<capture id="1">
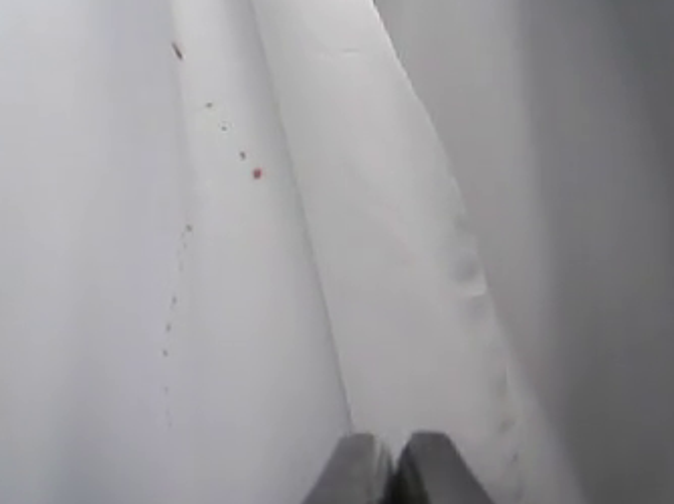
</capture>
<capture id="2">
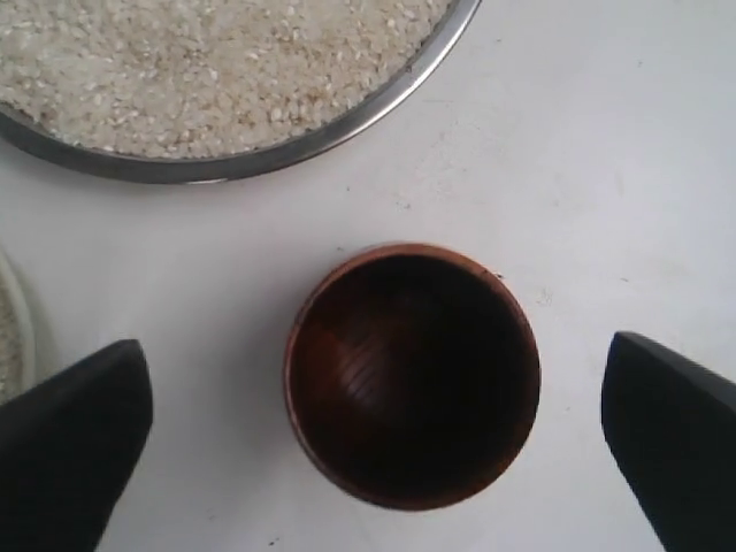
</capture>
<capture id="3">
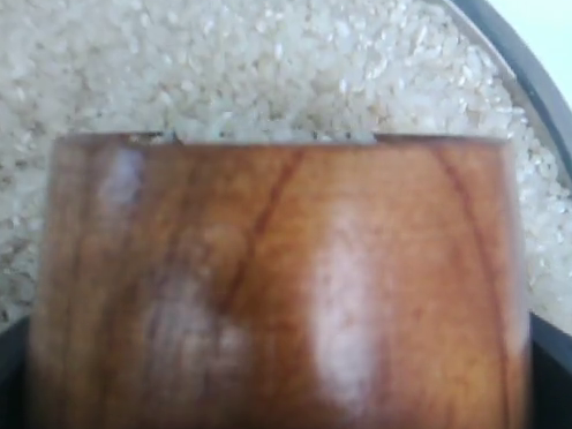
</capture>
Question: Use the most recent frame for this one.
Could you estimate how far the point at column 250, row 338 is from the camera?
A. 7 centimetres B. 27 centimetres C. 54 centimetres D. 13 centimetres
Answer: A.

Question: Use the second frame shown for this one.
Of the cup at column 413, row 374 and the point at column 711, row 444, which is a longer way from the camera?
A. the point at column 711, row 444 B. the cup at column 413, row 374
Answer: B.

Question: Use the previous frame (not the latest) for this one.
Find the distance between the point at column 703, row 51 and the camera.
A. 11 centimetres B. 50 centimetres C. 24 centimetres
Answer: C.

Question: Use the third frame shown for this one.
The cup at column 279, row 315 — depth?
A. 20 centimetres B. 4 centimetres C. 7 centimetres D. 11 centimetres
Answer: C.

